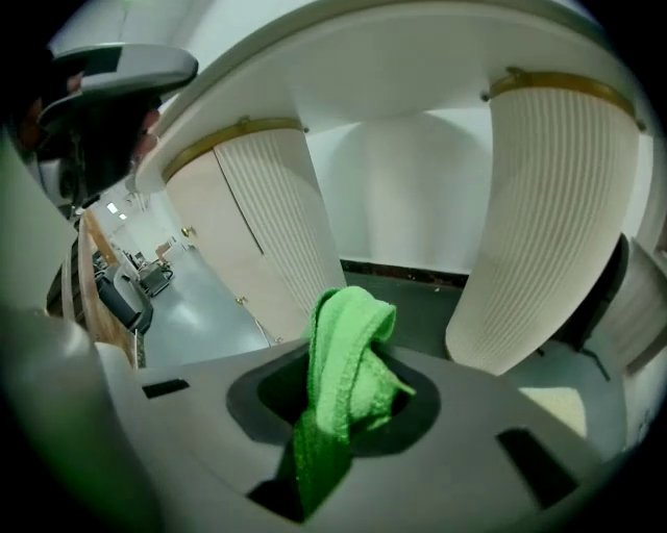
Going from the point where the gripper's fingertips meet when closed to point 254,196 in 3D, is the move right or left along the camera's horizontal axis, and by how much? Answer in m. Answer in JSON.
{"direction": "left", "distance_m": 0.139}

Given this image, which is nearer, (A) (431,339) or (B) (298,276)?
(B) (298,276)

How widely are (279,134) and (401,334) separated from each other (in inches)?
29.08

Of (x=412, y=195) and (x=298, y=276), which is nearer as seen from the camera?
(x=298, y=276)

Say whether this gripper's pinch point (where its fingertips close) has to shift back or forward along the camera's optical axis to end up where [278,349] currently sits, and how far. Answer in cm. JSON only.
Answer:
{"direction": "back", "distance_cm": 2.1}

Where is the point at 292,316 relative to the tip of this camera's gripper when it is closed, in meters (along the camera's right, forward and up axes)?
(-0.118, 0.342, -0.101)

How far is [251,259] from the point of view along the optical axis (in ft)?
1.04

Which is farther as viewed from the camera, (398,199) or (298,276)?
(398,199)

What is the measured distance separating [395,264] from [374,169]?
458 millimetres

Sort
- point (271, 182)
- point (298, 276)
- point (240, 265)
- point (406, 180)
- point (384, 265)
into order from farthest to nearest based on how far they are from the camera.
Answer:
point (384, 265) → point (406, 180) → point (298, 276) → point (240, 265) → point (271, 182)

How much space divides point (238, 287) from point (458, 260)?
82.3cm

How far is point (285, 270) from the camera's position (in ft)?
1.19

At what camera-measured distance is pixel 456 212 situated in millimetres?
485

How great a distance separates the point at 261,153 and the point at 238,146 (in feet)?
0.14

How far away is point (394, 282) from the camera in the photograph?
794 millimetres

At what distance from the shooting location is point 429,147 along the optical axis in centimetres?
40.1

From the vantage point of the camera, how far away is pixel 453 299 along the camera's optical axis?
0.62 meters

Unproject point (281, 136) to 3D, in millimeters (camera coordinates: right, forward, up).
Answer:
(-103, 250, 253)

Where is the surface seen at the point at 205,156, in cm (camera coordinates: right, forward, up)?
(-21.1, 18.4, 17.9)

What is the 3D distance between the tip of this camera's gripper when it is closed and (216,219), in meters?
0.29

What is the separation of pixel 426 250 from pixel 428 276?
0.15 m

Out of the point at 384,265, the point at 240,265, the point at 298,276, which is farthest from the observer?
the point at 384,265

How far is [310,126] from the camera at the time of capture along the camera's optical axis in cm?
38.4

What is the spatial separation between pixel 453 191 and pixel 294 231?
0.56 metres

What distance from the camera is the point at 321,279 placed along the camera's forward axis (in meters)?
0.45

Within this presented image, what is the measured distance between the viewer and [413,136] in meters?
0.41

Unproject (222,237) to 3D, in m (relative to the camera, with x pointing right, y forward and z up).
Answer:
(-0.223, 0.273, 0.055)
